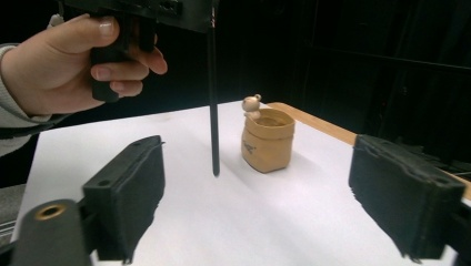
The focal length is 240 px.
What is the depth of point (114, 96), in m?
0.24
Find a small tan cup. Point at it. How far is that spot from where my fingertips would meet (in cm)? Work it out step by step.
Where the fingertips would meet: pixel (254, 146), depth ≈ 11.2 cm
Small tan cup: pixel (269, 130), depth ≈ 33.1 cm
Ahead = object depth − fingertip depth = 33.1 − 11.2 = 21.9 cm
Right of the fingertips ≈ 3.8 cm
Down from the fingertips ≈ -1.0 cm
Straight-line distance = √(ahead² + right² + down²) = √(21.9² + 3.8² + (-1.0)²) = 22.2 cm
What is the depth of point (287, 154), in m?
0.36
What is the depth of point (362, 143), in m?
0.08
